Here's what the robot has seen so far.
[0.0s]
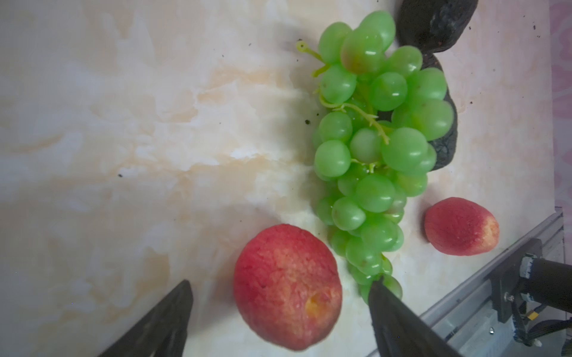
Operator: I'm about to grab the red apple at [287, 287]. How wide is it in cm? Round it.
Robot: 5cm
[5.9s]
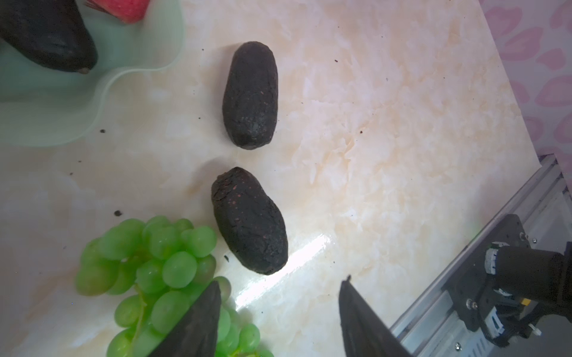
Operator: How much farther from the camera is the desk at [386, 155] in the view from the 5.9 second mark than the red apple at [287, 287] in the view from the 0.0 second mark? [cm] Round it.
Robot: 18cm
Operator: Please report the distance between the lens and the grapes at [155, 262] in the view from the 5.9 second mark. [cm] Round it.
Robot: 12cm
